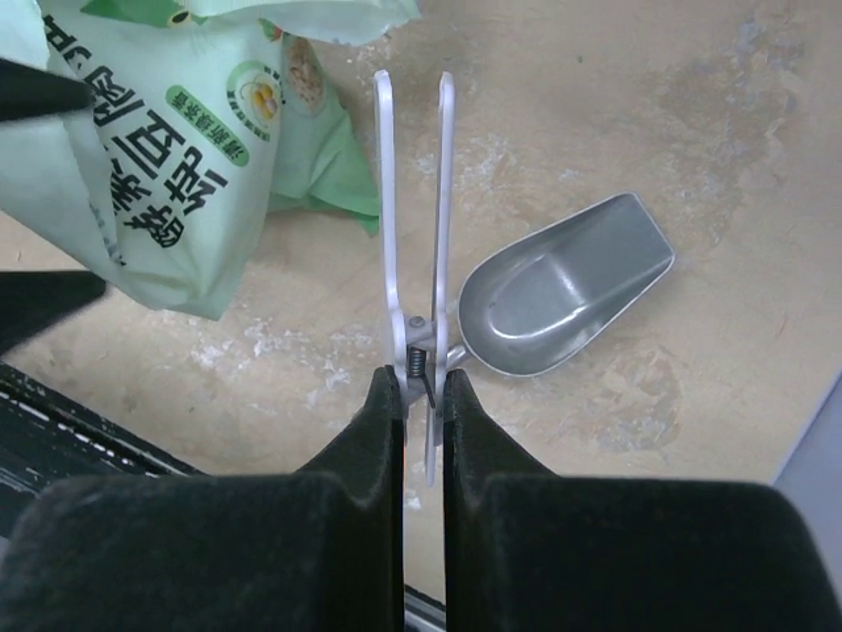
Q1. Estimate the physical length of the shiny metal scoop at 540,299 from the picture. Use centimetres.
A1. 13.9

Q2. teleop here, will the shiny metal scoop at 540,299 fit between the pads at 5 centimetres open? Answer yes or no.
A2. no

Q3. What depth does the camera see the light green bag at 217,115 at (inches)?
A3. 9.7

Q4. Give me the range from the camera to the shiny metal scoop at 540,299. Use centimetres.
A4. 35.8

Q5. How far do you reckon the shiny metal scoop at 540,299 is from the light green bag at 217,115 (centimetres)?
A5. 22.6

